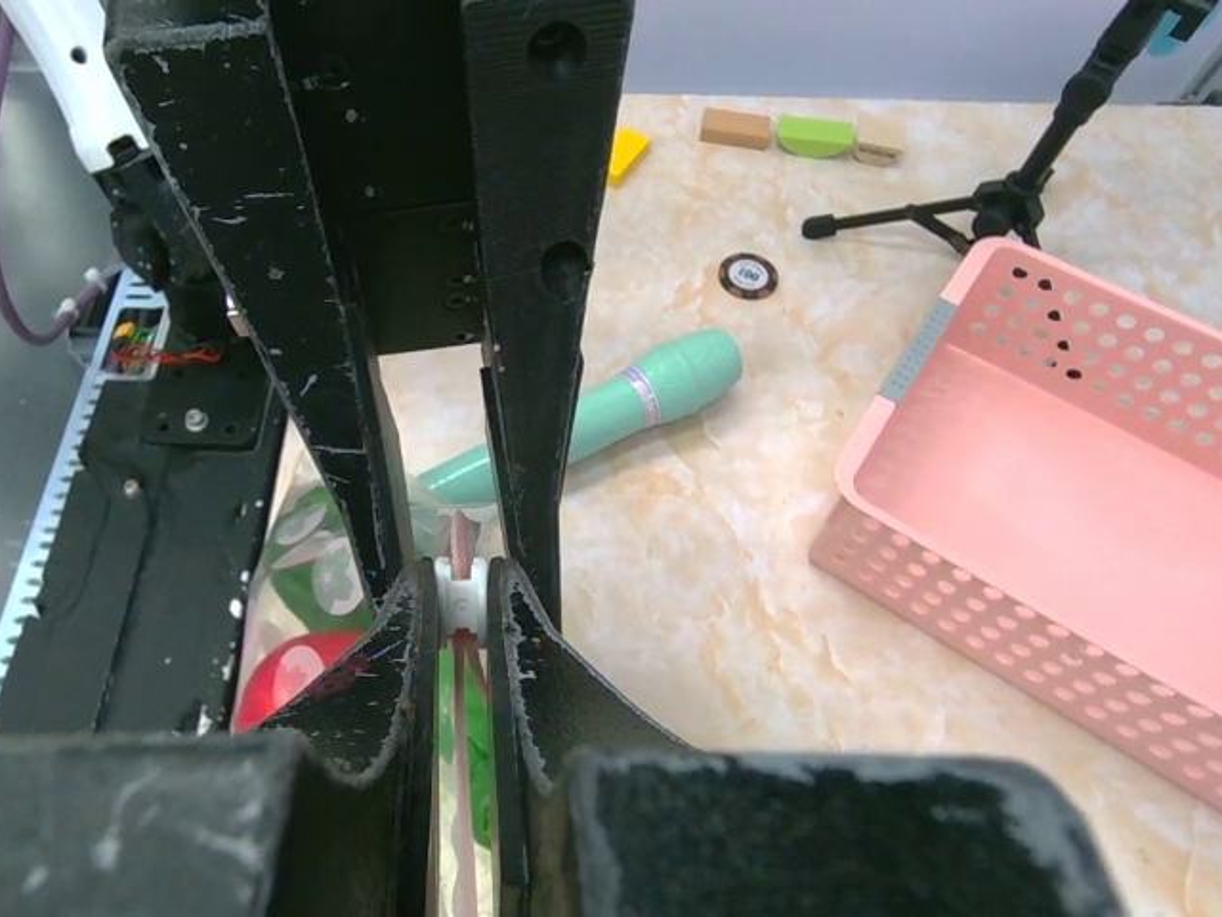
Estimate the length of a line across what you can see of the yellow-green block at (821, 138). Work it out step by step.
Actual span ≈ 5.9 cm
Edges: (775, 133), (855, 143)
Apparent span = √((855 − 775)² + (143 − 133)²) = 81 px
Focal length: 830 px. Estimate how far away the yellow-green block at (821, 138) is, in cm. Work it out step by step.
Depth = focal length × actual span ÷ apparent span = 830 × 5.9 ÷ 81 = 60.5 cm
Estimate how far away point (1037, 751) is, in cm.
40.5
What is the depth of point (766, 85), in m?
0.699
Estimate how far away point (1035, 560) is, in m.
0.455
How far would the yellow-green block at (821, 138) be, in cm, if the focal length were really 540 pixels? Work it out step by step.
Depth = focal length × actual span ÷ apparent span = 540 × 5.9 ÷ 81 = 39.3 cm
